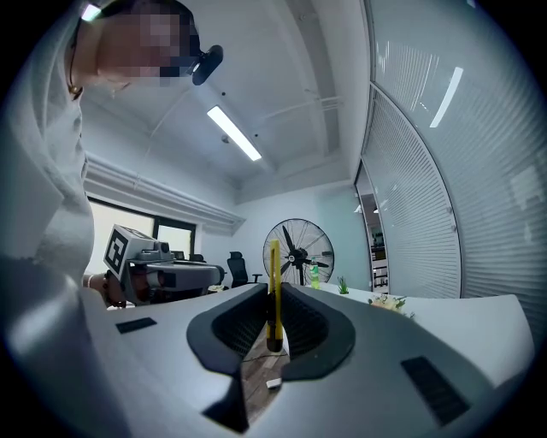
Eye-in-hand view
Of the two, the spot at pixel (344,257) and the spot at pixel (334,183), the farther is the spot at pixel (334,183).
Of the two, the spot at pixel (389,240) and the spot at pixel (193,190), the farther is the spot at pixel (193,190).
The spot at pixel (190,192) sits 2.41m from the camera.
The distance from the spot at pixel (193,190) to the spot at pixel (344,257) is 3.38m.
Seen from the camera, the spot at pixel (232,142) lies at a depth of 2.45m.
Measured from the camera, the spot at pixel (249,135) is 2.29m away.
